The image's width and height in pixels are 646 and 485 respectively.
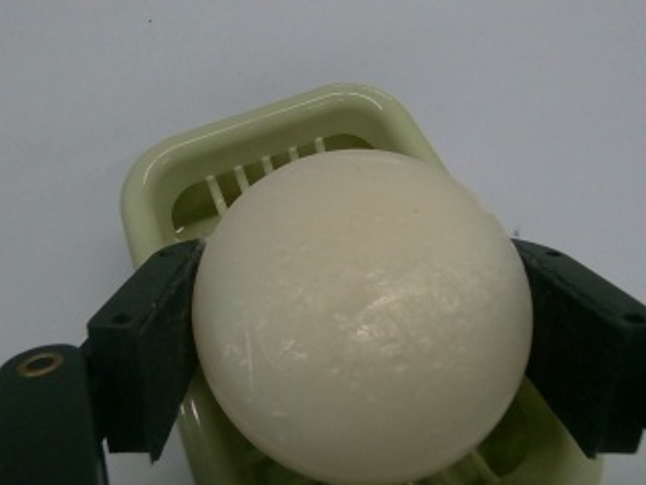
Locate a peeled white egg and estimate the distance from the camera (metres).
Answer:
[362, 314], 0.071 metres

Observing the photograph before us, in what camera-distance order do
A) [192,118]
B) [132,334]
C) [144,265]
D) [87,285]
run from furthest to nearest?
1. [192,118]
2. [87,285]
3. [144,265]
4. [132,334]

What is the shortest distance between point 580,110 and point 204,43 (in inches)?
5.90

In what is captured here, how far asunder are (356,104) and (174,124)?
7.4 centimetres

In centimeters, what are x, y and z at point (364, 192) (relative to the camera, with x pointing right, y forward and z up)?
(0.8, 8.2, 0.9)

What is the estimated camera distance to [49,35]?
17.9 centimetres

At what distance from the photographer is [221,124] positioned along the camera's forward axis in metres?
0.12

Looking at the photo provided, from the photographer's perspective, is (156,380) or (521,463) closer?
(156,380)

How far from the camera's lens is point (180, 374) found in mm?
78

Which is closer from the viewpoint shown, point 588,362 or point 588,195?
point 588,362

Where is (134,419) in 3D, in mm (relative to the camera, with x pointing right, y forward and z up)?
(-30, 67, -28)

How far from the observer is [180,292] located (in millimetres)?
78

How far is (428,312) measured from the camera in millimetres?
72

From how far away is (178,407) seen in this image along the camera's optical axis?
0.08 m

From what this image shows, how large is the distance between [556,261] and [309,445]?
0.190ft

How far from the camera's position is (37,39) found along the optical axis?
0.18 metres

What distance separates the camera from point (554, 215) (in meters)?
0.15

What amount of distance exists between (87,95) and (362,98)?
0.365 ft

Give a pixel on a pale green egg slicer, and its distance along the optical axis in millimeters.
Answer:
(269, 152), 131 millimeters
